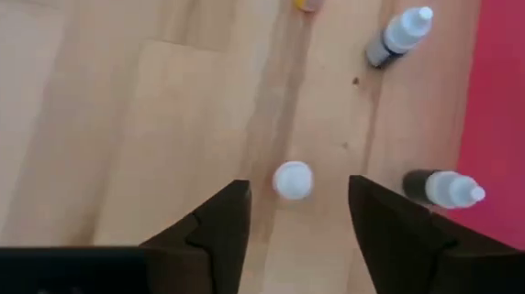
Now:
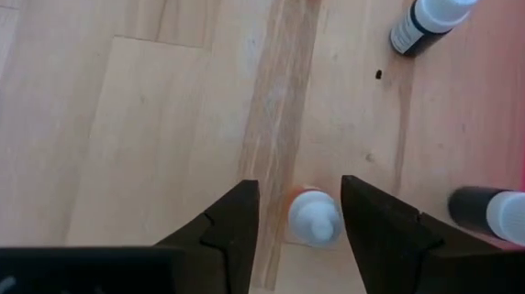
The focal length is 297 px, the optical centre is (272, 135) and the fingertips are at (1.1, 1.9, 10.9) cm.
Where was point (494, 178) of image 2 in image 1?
[436, 163]
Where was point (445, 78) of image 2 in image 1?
[405, 87]
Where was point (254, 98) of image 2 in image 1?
[258, 97]
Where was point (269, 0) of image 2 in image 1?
[273, 18]
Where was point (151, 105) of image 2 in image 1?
[176, 100]
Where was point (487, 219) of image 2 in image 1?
[426, 190]
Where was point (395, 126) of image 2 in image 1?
[366, 122]
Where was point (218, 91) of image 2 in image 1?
[231, 90]
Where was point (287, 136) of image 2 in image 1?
[284, 128]
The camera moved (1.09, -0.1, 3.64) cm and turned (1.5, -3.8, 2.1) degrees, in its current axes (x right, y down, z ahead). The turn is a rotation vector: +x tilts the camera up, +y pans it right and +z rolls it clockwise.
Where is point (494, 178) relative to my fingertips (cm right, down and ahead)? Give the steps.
Match in image 1: (436, 163)
Lens distortion: small
With the camera's turn undone = (436, 163) rotated by (-1.5, 3.8, -2.1) degrees = (464, 165)
Disparity in x = 464 - 494 = -30 px
Pixels from centre = 464 - 272 = 192 px
Depth = (focal length · move right - pixels from centre · move ahead) / disparity = (297 · 1.09 - 192 · 3.64) / (-30) = (323.73 - 698.88) / (-30) = -375.15 / (-30) = 12.5 cm
Right of the camera ≈ 9.5 cm
Down from the camera ≈ 1.8 cm
Offset = (right, down, depth) - fingertips = (9.5, 1.8, 12.5) - (1.1, 1.9, 10.9) = (8.4, -0.1, 1.6) cm
Would closing now pinch that exact spot? no
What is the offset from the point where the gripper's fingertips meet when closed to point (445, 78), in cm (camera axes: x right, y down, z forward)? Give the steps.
Match in image 1: (405, 87)
Lens distortion: small
With the camera's turn undone = (405, 87) rotated by (-1.5, 3.8, -2.1) degrees = (427, 88)
Disparity in x = 427 - 445 = -18 px
Pixels from centre = 427 - 272 = 155 px
Depth = (focal length · move right - pixels from centre · move ahead) / disparity = (297 · 1.09 - 155 · 3.64) / (-18) = (323.73 - 564.2) / (-18) = -240.47 / (-18) = 13.4 cm
Right of the camera = (x - centre x) · depth / focal length = (445 - 272) · 13.4 / 297 = 7.8 cm
Down from the camera = (y - centre y) · depth / focal length = (78 - 135) · 13.4 / 297 = -2.6 cm
Offset = (right, down, depth) - fingertips = (7.8, -2.6, 13.4) - (1.1, 1.9, 10.9) = (6.7, -4.5, 2.5) cm
Would closing now pinch that exact spot? no
